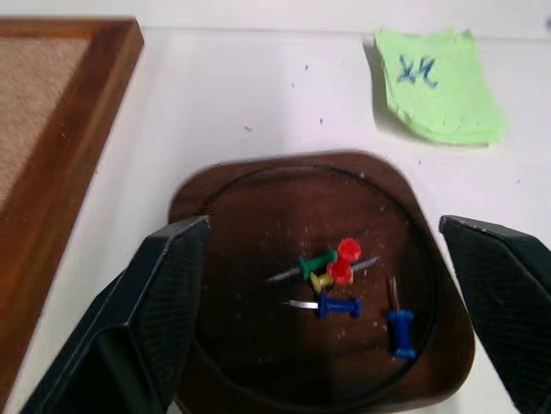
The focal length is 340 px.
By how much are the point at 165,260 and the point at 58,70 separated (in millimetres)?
177

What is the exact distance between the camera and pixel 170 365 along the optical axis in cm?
7.0

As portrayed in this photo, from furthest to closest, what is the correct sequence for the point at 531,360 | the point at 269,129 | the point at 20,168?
the point at 269,129 → the point at 20,168 → the point at 531,360

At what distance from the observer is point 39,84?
182 millimetres

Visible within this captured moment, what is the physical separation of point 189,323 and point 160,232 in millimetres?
24

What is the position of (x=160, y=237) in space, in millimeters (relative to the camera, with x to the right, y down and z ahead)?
(-25, 7, 76)

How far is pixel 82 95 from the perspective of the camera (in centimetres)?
17.5

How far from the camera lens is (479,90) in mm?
211

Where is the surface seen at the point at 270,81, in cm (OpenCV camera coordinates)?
(-0.1, -7.8, 21.5)

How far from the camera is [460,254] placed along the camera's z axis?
0.091m

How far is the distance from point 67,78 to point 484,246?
210 mm

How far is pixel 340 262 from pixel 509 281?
70 mm

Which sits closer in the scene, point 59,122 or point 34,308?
point 34,308

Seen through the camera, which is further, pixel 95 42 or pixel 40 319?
pixel 95 42

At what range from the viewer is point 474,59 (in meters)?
0.227

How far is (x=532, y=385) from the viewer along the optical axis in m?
0.066

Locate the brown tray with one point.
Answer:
(257, 207)

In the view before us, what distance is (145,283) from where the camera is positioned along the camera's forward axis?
64 mm
